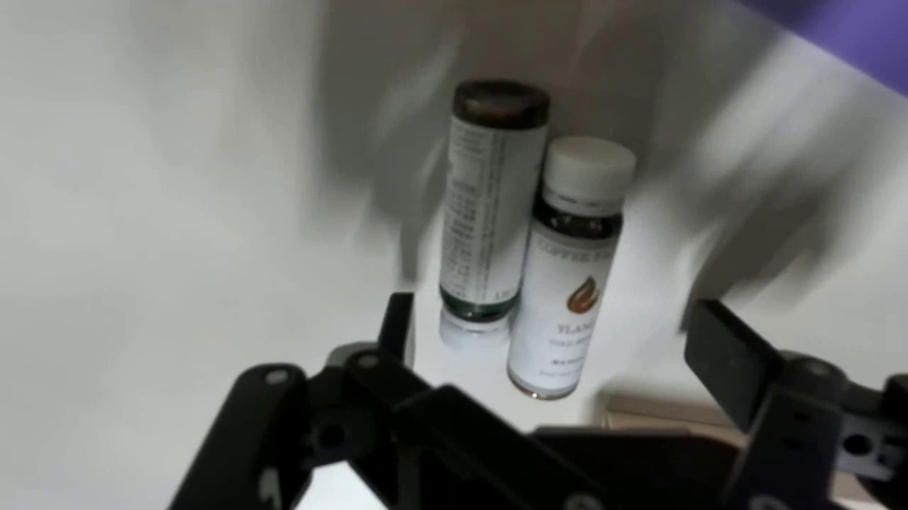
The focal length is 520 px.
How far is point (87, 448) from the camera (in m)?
0.252
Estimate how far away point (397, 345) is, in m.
0.127
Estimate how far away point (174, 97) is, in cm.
15.3
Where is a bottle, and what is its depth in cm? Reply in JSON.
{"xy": [587, 174], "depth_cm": 12.8}
